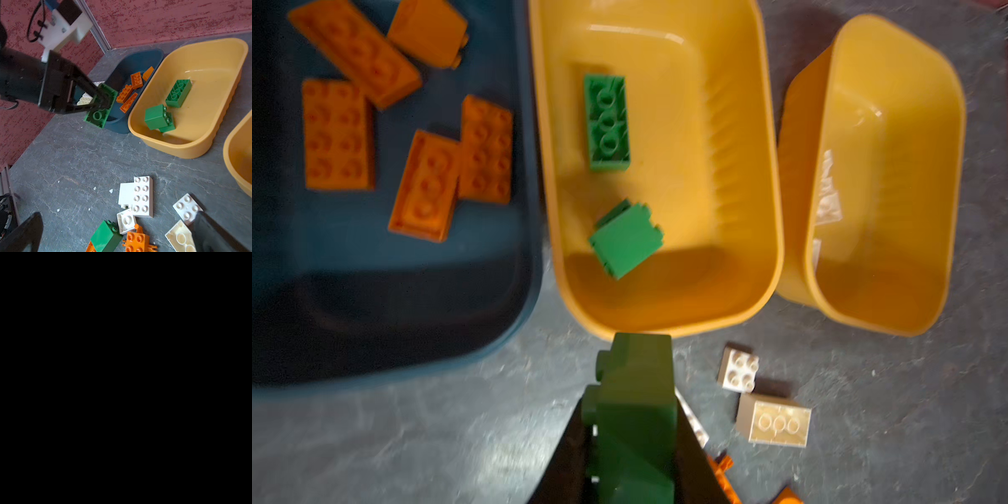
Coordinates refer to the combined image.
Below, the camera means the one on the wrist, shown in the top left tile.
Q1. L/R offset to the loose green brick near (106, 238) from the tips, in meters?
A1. left: 0.016m

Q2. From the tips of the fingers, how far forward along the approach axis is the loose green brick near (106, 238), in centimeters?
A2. 9.6cm

